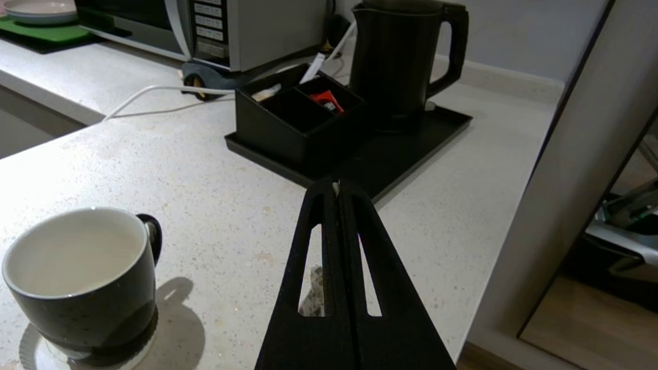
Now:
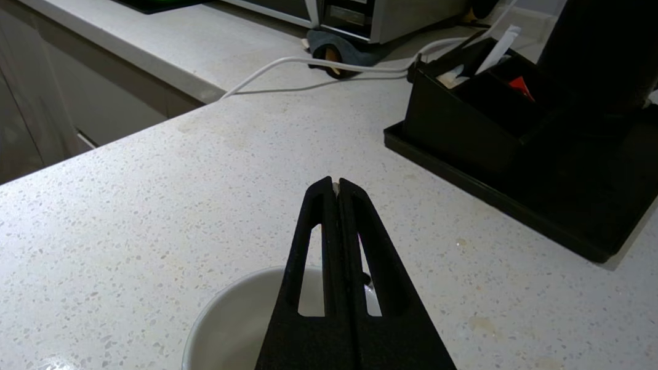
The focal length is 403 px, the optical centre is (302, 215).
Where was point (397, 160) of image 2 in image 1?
[235, 158]
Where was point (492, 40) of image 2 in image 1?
[307, 65]
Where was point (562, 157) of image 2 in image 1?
[361, 148]
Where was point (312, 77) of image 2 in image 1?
[182, 100]
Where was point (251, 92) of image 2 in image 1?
[127, 115]
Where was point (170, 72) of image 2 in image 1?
[60, 103]
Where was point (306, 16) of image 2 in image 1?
[181, 51]
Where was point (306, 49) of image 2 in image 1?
[181, 78]
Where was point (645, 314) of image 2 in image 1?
hidden
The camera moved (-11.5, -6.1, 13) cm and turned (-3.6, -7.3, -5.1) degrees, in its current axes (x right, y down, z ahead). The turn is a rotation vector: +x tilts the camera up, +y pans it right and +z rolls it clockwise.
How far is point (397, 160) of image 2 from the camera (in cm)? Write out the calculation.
In image 1: (235, 158)
Lens distortion: small
Without the rotation = (235, 158) rotated by (3.6, 7.3, 5.1) degrees = (293, 129)
Parallax in x = 293 − 397 = -104 px
Pixels from centre = 293 − 302 = -9 px
Depth = (focal length × move right − pixels from centre × move ahead) / parallax = (403 × (-11.5) − (-9) × 13) / (-104) = (-4634.5 − (-117)) / (-104) = -4517.5 / (-104) = 43.4 cm
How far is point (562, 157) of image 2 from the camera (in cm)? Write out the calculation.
In image 1: (361, 148)
Lens distortion: small
Without the rotation = (361, 148) rotated by (3.6, 7.3, 5.1) degrees = (423, 127)
Parallax in x = 423 − 562 = -139 px
Pixels from centre = 423 − 302 = 121 px
Depth = (focal length × move right − pixels from centre × move ahead) / parallax = (403 × (-11.5) − 121 × 13) / (-139) = (-4634.5 − 1573) / (-139) = -6207.5 / (-139) = 44.7 cm
